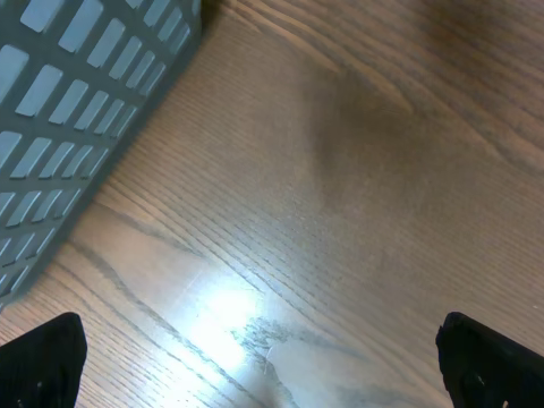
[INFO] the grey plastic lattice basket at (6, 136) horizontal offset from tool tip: 12 centimeters to the left.
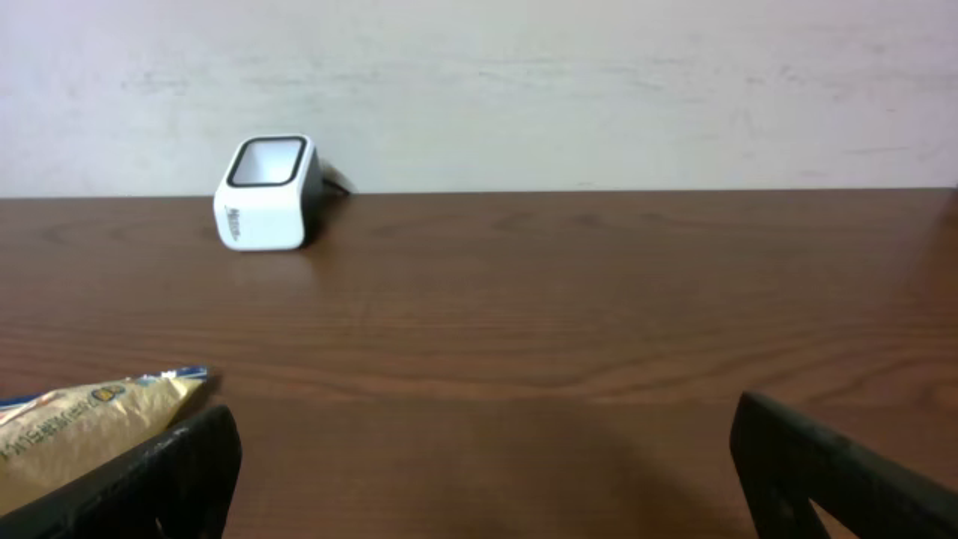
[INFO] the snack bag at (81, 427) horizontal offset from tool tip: 21 centimeters to the left.
